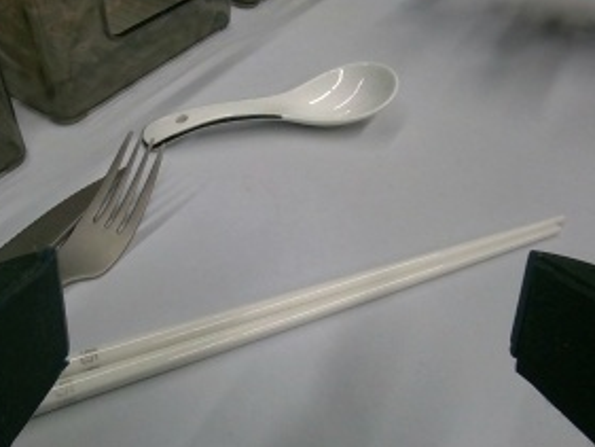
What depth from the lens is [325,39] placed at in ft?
1.053

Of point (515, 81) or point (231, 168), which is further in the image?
point (515, 81)

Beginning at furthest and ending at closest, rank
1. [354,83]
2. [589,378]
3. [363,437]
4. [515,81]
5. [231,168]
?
[515,81]
[354,83]
[231,168]
[363,437]
[589,378]

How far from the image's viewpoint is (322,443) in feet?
0.470

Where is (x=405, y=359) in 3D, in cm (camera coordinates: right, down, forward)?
(3.8, 4.9, 16.9)

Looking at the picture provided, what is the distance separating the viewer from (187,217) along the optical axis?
0.638 ft

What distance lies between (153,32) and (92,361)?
180 mm

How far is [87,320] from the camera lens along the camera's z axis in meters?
0.154

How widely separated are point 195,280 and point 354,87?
14.7 centimetres

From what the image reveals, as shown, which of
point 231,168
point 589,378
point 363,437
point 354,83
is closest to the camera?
point 589,378

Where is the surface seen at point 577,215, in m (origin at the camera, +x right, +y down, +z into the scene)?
(0.135, -0.004, 0.238)

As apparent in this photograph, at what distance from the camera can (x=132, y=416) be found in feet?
0.449

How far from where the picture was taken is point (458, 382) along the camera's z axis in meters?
0.166

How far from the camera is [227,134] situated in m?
0.235

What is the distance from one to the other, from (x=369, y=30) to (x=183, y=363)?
278mm

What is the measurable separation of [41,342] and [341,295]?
0.124 m

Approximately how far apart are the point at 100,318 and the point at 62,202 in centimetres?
6.0

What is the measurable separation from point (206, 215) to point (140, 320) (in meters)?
0.057

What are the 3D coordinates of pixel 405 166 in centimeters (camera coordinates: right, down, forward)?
(5.4, -2.9, 24.1)

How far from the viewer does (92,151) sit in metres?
0.211

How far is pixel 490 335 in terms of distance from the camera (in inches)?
7.17

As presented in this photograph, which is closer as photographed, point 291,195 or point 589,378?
point 589,378
